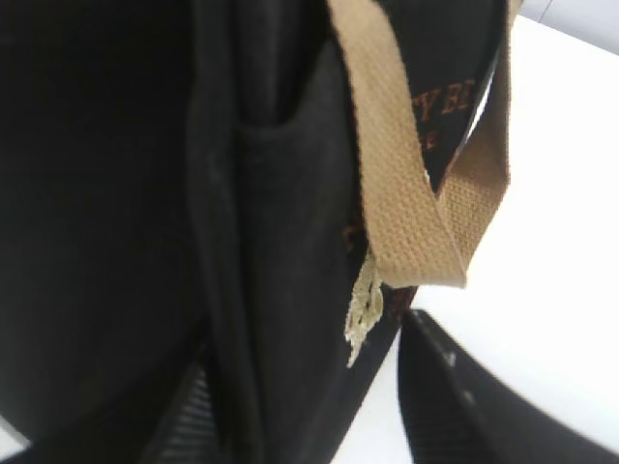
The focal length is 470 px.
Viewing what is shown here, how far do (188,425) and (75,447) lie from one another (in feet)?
0.057

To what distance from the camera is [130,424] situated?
0.231ft

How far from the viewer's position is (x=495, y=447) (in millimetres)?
64

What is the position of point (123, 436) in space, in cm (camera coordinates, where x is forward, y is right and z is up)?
(6.7, -2.7, -3.1)

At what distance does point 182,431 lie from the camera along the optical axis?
2.90 inches

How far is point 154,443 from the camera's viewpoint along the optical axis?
0.066m

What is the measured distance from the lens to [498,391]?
0.266ft

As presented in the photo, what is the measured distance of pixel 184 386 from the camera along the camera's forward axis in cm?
8.2

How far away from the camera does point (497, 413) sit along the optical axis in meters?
0.074

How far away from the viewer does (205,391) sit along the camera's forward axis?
0.287ft

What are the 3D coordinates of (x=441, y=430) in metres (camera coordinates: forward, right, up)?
(0.083, 0.022, -0.037)

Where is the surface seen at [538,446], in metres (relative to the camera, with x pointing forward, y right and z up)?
(0.065, 0.031, -0.031)

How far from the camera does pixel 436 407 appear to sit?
0.086m

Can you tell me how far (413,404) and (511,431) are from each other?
0.035m
